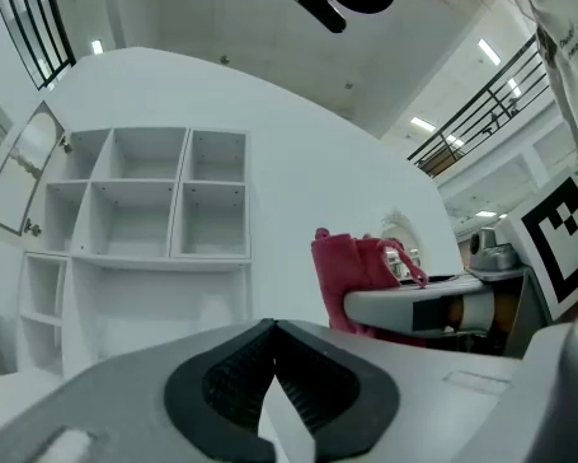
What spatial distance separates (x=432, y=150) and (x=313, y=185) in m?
3.816

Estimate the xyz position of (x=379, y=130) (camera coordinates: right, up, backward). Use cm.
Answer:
(265.6, 289.4, -496.3)

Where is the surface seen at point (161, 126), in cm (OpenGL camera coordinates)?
(-58.1, 49.2, -70.7)

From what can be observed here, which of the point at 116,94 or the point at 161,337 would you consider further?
the point at 116,94

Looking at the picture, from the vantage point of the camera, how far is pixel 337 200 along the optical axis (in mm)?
1172

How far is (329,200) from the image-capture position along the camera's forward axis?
1154 mm

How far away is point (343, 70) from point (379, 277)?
5360 mm

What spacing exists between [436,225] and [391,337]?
1.729 meters

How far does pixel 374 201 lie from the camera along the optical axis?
1269 millimetres

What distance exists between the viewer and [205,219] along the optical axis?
0.872 metres

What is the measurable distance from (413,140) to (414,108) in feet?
4.000

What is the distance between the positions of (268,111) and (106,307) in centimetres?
157.6

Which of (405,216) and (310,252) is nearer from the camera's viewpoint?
(310,252)

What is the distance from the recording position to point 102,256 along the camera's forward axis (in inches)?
18.80

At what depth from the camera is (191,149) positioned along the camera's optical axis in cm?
76.4

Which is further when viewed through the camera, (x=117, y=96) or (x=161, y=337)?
(x=117, y=96)

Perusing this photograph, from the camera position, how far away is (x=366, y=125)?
510.8cm

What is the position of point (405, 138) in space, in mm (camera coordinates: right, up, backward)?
(3737, 2906, -5278)

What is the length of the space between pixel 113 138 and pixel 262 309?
109.2 cm

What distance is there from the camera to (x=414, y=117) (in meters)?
4.529

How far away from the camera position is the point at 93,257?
46.4 cm
